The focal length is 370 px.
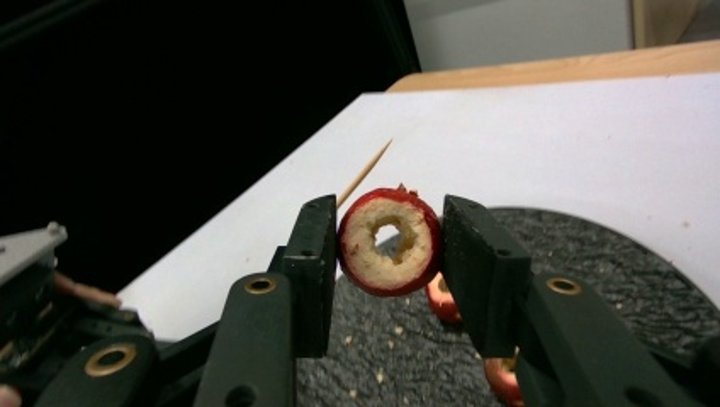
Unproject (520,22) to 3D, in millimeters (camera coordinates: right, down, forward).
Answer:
(635, -711, 1444)

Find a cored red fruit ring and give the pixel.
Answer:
[388,243]

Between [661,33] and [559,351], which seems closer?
[559,351]

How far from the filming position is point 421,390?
188mm

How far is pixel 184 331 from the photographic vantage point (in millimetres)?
337

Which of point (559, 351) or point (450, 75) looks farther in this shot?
point (450, 75)

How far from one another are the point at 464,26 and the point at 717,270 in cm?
165.5

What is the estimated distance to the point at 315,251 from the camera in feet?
0.245

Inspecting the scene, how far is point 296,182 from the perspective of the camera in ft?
1.577

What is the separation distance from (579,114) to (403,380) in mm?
267

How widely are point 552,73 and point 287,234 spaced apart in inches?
13.66

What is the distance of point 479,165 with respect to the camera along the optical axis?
32.7cm

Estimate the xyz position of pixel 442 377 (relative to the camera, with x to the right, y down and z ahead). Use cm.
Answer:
(4.3, 9.0, 18.9)

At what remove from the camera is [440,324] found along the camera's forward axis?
212 millimetres

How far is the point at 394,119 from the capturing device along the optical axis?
491mm

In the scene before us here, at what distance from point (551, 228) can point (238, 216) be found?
0.377 m

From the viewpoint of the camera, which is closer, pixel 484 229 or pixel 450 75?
pixel 484 229

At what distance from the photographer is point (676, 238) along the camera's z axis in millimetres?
196
